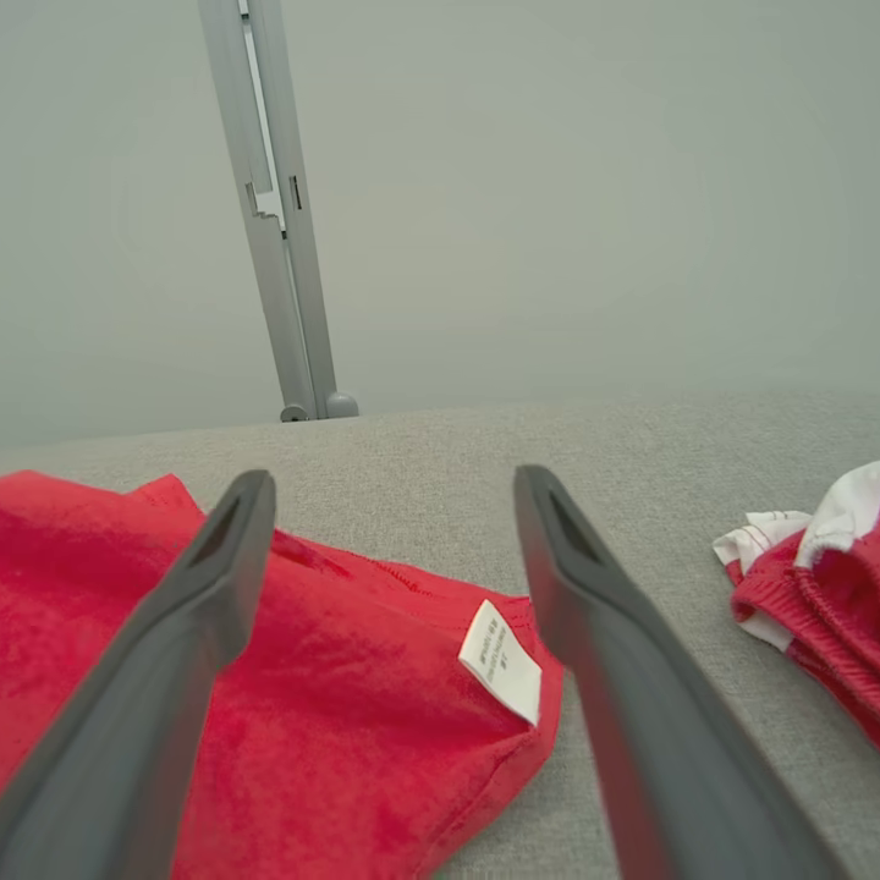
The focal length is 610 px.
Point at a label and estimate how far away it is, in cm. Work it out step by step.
Position in the image: (495, 658)
Edge pixels: (471, 627), (539, 699)
Apparent span = sqrt((539 - 471)^2 + (699 - 627)^2) = 99 px
Real span: about 3.2 cm
Depth = focal length * real span / apparent span = 610 * 3.2 / 99 = 19.7 cm
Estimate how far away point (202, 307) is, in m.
0.70
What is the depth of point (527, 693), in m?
0.19
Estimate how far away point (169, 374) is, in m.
0.74
